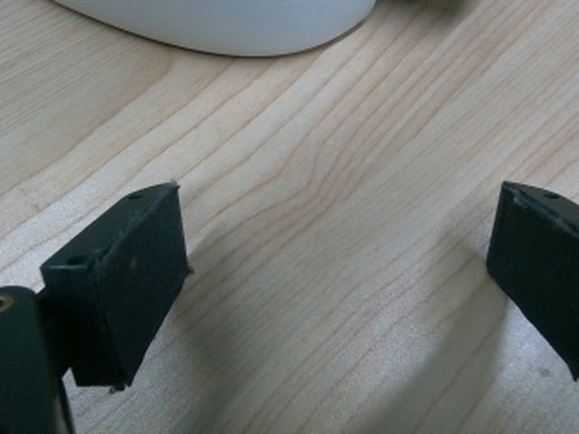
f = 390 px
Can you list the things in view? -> I can see my two dark gripper fingers, a surface with wood grain, and part of a smooth whitish object with a rounded edge.
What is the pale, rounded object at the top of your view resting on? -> A wood-grained surface
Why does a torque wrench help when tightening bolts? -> It lets you tighten a bolt to a set torque, so it is neither too loose nor too tight.
What is the distance between the camera and the point at <46, 69>? -> about 13.3 cm
If I'm looking through this camera, how far away is the point at <261, 219>? -> about 10.7 cm
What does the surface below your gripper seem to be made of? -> It seems to be light-coloured wood or a wood-look laminate.
How far away does the table at <335, 252> sit from the point where this was shot? -> about 10.2 cm
Given the point at <299, 22> and the point at <154, 283>, return the one farther from the camera. -> the point at <299, 22>
